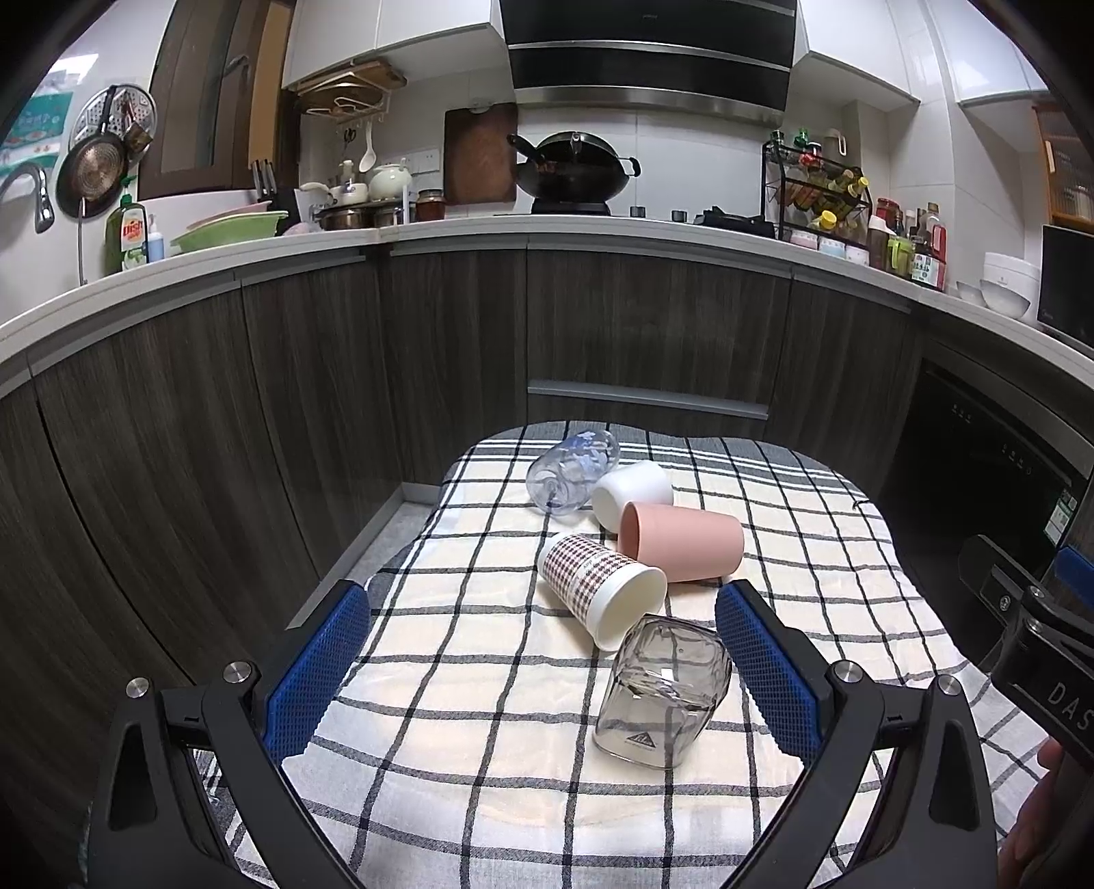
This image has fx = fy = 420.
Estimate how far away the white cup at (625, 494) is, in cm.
43.5
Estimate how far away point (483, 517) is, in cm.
45.3
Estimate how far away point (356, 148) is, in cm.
112.8
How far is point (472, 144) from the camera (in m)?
1.156
